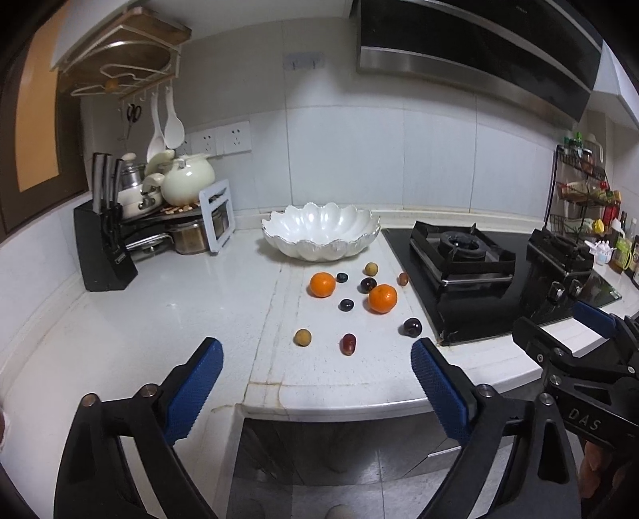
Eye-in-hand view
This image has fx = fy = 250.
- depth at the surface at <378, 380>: 27.3 centimetres
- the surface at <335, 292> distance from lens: 44.1 centimetres
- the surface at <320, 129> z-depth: 60.8 centimetres
